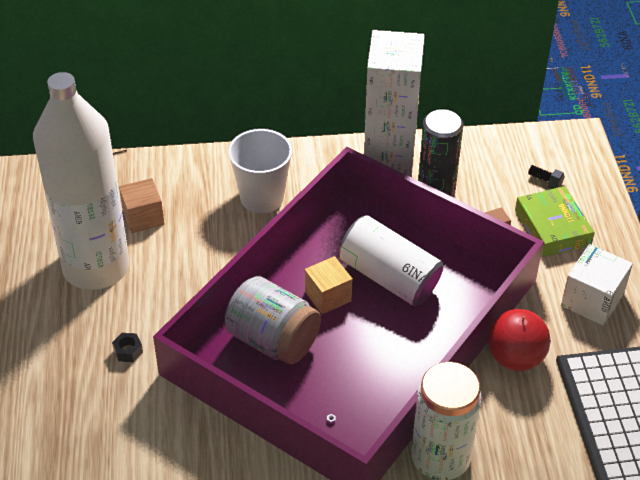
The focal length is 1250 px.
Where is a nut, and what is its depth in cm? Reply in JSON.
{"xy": [126, 341], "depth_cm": 153.8}
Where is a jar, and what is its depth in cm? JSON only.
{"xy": [445, 421], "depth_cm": 132.5}
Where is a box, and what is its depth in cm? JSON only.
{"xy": [393, 98], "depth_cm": 161.6}
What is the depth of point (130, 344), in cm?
154.3
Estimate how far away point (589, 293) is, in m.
1.546
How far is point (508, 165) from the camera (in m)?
1.766
